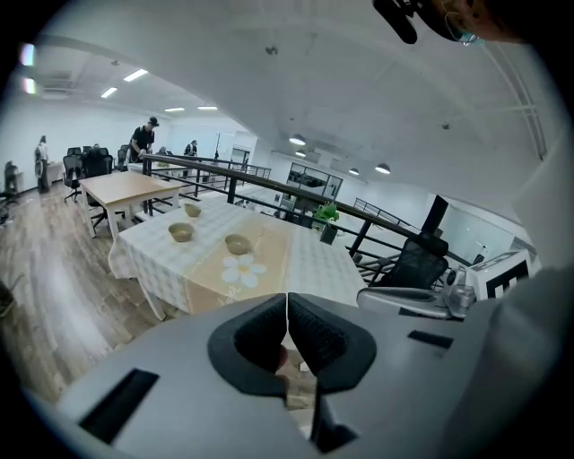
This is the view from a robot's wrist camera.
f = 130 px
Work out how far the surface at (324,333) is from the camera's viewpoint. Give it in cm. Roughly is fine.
7cm
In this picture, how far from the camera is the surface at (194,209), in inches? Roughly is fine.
29in
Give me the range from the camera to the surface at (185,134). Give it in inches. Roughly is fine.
163in
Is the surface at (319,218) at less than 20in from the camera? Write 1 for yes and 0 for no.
0
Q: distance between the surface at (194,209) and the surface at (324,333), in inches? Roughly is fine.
36in
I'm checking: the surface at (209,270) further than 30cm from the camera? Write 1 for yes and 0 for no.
1
